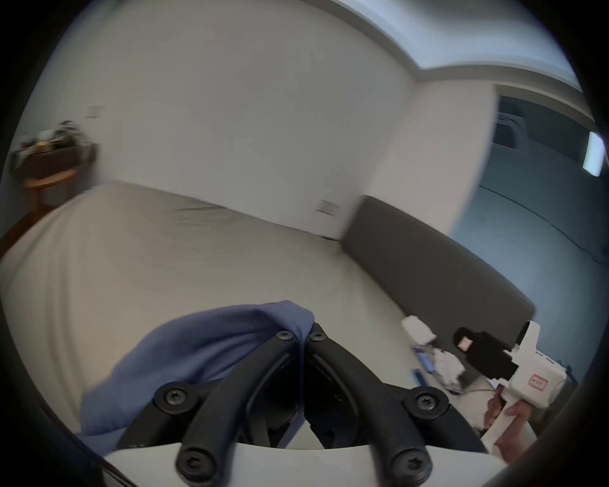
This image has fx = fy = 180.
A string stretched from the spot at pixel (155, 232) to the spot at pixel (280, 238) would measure 73.2 centimeters.
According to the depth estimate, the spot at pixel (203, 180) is 104.5 centimeters from the camera.
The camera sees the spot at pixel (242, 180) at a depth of 114.1 centimeters.
